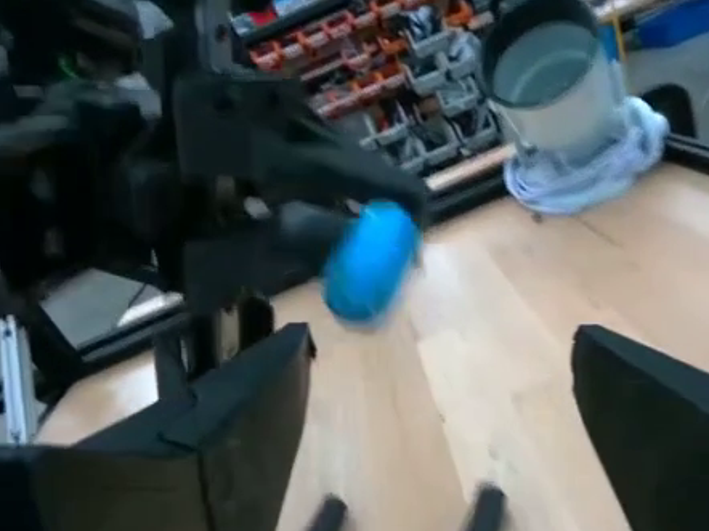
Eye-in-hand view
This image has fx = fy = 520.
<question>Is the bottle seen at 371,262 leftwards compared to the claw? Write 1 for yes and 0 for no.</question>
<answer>1</answer>
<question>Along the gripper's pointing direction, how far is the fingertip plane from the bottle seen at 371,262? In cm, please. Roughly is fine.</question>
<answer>Approx. 2 centimetres</answer>
